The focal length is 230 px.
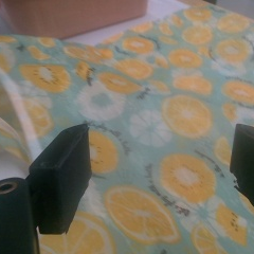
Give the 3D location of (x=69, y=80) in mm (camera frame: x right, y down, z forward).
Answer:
(-56, -45, 230)

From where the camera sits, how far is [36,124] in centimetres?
20.1

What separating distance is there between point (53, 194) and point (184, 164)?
0.481ft

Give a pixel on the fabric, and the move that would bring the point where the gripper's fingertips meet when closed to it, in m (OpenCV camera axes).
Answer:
(191,106), offset (0.055, -0.029, 0.132)

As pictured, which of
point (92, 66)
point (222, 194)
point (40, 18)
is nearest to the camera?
point (222, 194)

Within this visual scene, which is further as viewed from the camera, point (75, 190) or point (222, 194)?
point (222, 194)

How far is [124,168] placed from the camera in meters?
0.190

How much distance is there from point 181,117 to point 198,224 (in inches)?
4.01

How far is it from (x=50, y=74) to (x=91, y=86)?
43 mm

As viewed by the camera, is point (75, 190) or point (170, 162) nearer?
point (75, 190)

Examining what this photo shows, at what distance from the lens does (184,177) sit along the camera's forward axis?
19.0 cm

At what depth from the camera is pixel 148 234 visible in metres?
0.160

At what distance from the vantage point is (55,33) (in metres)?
0.365

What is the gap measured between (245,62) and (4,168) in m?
0.310

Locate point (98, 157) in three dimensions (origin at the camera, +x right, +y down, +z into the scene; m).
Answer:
(-0.024, 0.025, 0.194)

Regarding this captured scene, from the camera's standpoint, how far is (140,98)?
23.3 centimetres

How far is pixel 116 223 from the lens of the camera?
6.41 inches

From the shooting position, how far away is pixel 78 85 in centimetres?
22.8
